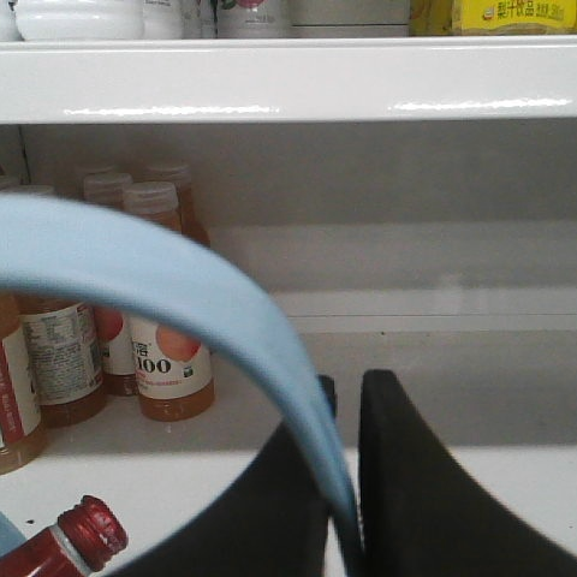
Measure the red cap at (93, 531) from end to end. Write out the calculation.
Physical span: about 3.0 cm
Opposite edges: (75, 506), (112, 556)
Apparent span = sqrt((112 - 75)^2 + (556 - 506)^2) = 62 px
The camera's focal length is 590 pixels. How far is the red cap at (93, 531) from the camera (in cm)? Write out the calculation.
Depth = focal length * physical span / apparent span = 590 * 3.0 / 62 = 28.5 cm
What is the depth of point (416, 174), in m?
0.592
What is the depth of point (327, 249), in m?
0.620
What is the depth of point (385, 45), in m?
0.225
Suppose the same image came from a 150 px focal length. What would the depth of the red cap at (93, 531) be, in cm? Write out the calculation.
Depth = focal length * physical span / apparent span = 150 * 3.0 / 62 = 7.3 cm
